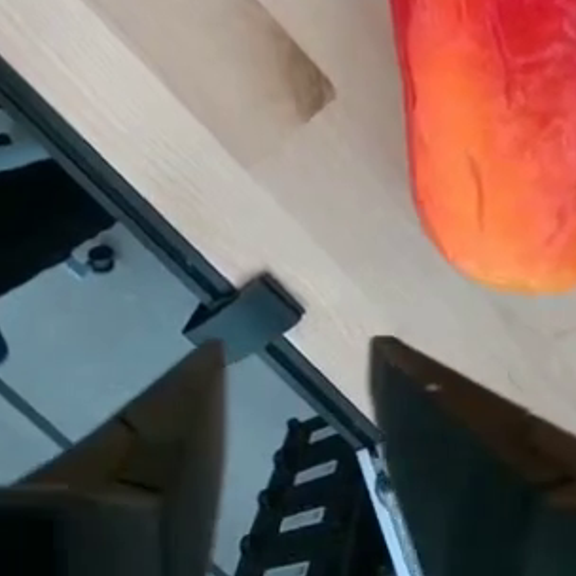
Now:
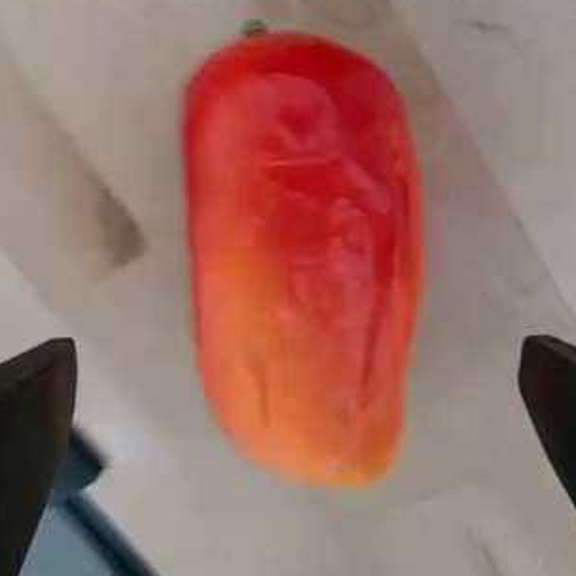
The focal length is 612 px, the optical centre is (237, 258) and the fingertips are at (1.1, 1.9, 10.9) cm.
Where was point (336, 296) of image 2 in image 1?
[555, 91]
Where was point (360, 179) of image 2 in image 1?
out of view
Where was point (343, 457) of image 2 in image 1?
[557, 256]
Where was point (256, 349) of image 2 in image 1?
[473, 151]
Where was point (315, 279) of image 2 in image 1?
[533, 75]
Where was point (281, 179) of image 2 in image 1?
out of view
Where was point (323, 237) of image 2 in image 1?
[541, 32]
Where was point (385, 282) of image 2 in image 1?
out of view
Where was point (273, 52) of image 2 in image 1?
out of view
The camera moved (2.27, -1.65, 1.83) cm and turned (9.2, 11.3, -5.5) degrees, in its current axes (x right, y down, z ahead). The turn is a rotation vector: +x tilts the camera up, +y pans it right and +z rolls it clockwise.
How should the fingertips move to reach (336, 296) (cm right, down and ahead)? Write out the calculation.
Same point in image 1: (555, 91)
Lens distortion: small
Corrected for the turn = (555, 91) rotated by (-9.2, -11.3, 5.5) degrees = (417, 224)
Disparity in x = 417 - 336 = 81 px
Pixels from centre = 417 - 237 = 180 px
Depth = (focal length * move right - pixels from centre * move ahead) / disparity = (612 * 2.27 - 180 * 1.83) / 81 = (1389.24 - 329.4) / 81 = 1059.84 / 81 = 13.1 cm
Right of the camera = (x - centre x) * depth / focal length = (336 - 237) * 13.1 / 612 = 2.1 cm
Down from the camera = (y - centre y) * depth / focal length = (296 - 258) * 13.1 / 612 = 0.8 cm
Offset = (right, down, depth) - fingertips = (2.1, 0.8, 13.1) - (1.1, 1.9, 10.9) = (1.0, -1.1, 2.2) cm
Would closing now pinch that exact spot? no
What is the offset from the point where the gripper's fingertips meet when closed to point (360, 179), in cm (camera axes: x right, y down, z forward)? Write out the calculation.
Same point in image 1: out of view, so can't triangulate
Estimated depth ~ 12.4 cm
Right of the camera = (x - centre x) * depth / focal length = (360 - 237) * 12.4 / 612 = 2.5 cm
Down from the camera = (y - centre y) * depth / focal length = (179 - 258) * 12.4 / 612 = -1.6 cm
Offset = (right, down, depth) - fingertips = (2.5, -1.6, 12.4) - (1.1, 1.9, 10.9) = (1.4, -3.5, 1.5) cm
Would closing now pinch that exact spot? no
